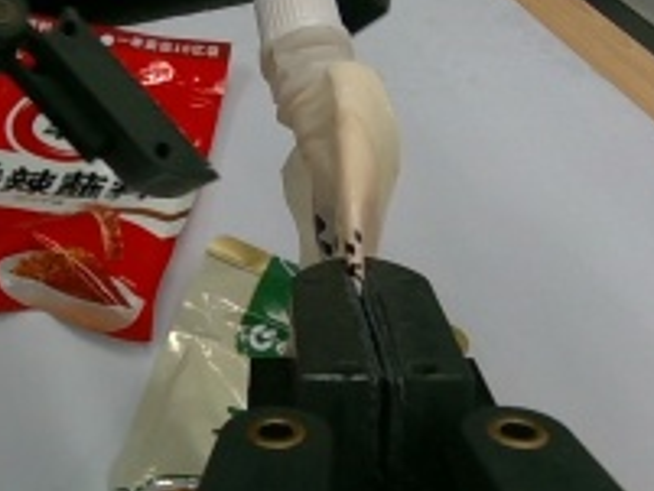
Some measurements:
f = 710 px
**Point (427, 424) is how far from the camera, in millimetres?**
75 mm.

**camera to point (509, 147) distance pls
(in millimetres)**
449 mm.

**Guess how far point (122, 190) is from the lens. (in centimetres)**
38.4 cm.

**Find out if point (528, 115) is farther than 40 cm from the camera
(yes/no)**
Yes.

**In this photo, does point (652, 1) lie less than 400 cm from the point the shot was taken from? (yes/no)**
Yes.

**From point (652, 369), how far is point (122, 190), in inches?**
11.3 in.

